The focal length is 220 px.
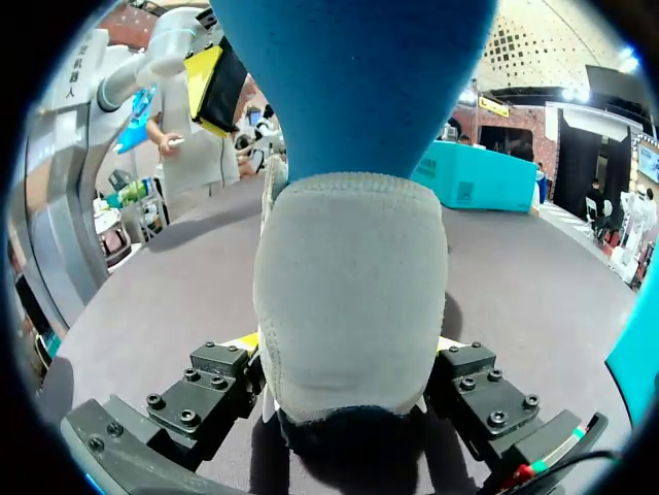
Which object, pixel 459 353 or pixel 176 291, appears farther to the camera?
pixel 176 291

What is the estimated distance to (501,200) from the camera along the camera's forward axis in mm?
412

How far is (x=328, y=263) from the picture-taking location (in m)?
0.054

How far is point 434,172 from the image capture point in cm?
46.0

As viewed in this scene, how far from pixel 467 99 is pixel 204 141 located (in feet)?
21.790

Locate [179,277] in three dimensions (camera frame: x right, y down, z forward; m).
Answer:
(-0.206, 0.030, 0.214)

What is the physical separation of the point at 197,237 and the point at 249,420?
32.9 cm

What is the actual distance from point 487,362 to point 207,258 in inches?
12.35

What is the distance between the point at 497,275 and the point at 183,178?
1082 millimetres

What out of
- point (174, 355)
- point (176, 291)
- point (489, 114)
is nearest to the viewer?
point (174, 355)

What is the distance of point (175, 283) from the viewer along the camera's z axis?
20.4cm

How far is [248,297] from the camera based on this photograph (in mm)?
191

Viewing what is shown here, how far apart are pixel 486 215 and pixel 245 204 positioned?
55.7 cm

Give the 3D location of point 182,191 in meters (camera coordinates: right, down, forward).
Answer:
(-0.715, -0.276, 0.738)

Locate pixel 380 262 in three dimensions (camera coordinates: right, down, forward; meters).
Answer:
(0.009, 0.002, 0.054)

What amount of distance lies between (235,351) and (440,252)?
87mm

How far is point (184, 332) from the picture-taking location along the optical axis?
144 millimetres

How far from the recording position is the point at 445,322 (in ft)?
0.524

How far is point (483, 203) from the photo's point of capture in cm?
41.4

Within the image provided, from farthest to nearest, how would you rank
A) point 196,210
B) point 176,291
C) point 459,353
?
1. point 196,210
2. point 176,291
3. point 459,353

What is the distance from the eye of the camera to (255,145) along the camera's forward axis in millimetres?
2716

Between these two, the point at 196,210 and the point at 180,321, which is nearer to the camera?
the point at 180,321
